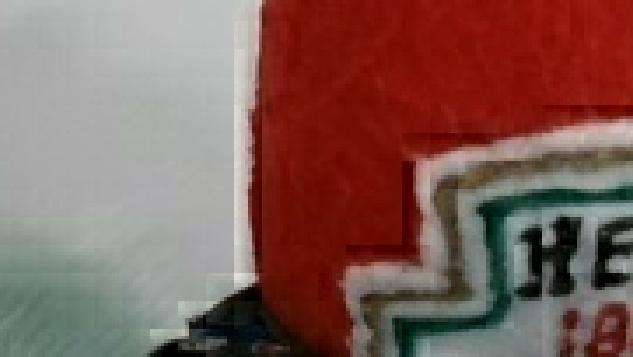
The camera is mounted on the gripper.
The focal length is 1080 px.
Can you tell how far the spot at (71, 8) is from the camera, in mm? 412 mm, roughly.
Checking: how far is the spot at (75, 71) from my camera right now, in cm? 41.0 cm.
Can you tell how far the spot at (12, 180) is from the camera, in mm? The camera is 406 mm from the spot at (12, 180).
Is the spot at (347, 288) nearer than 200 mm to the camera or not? yep
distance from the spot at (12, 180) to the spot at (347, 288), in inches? approx 12.1 in
